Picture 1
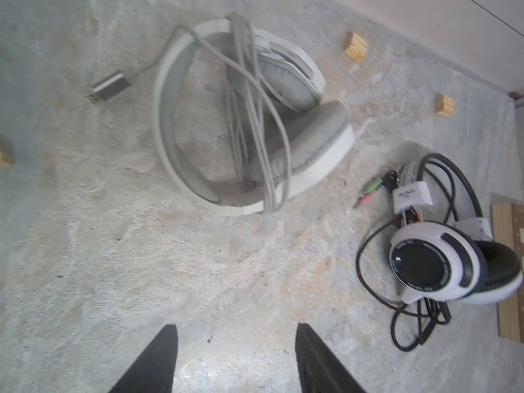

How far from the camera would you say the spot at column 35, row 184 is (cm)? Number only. 18.7
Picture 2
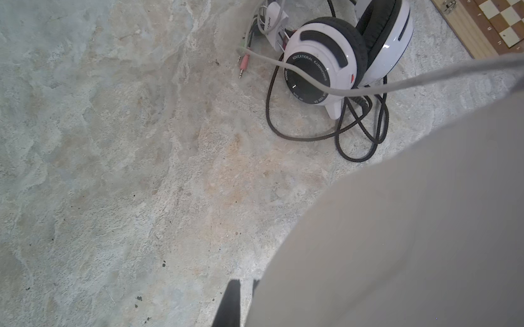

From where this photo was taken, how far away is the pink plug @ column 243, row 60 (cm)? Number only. 32.1
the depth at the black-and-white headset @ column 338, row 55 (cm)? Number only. 24.3
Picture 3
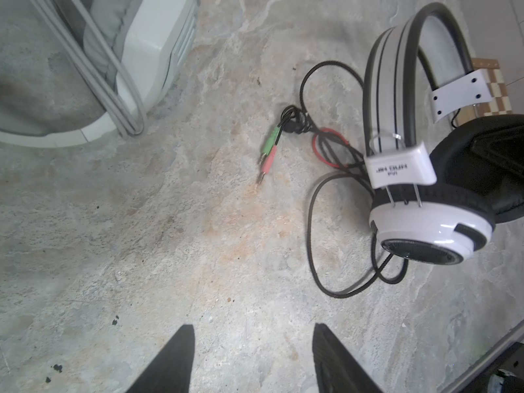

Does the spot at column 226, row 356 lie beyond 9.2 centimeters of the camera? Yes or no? Yes
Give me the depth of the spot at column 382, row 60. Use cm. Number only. 19.5
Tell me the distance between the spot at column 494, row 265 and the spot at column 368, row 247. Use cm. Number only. 28.8
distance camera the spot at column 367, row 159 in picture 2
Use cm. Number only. 32.8
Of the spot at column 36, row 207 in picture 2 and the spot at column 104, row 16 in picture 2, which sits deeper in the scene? spot at column 104, row 16 in picture 2
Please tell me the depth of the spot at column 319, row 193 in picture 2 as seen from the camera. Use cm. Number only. 30.8
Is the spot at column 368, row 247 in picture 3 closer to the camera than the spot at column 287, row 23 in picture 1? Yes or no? Yes
